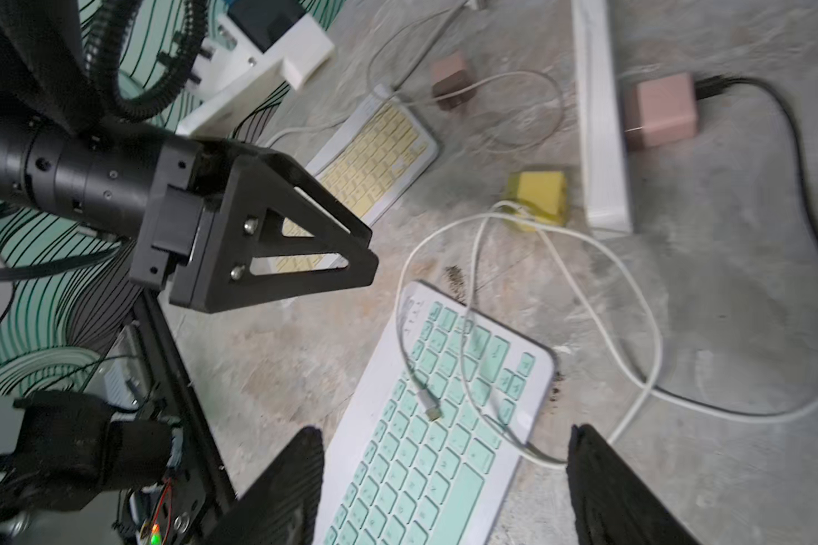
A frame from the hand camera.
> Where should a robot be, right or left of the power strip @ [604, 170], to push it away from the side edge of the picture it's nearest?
right
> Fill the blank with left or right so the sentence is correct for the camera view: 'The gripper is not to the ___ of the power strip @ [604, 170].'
right
